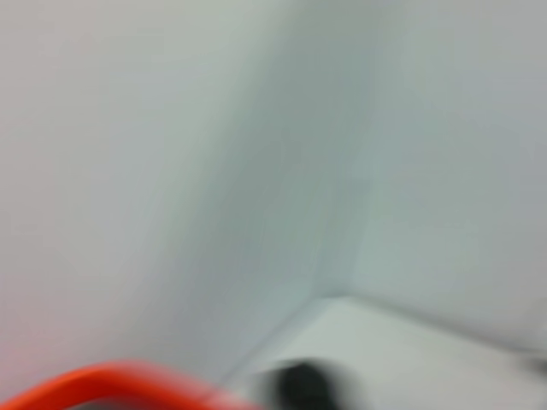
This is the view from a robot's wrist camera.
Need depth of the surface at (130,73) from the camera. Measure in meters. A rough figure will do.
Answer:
0.44 meters
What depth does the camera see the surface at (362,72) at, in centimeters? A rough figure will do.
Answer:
76 centimeters
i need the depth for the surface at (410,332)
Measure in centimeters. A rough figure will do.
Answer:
82 centimeters
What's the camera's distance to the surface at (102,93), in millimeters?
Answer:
415 millimeters
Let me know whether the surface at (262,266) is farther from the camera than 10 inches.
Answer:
yes
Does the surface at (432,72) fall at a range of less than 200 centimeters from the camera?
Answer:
yes
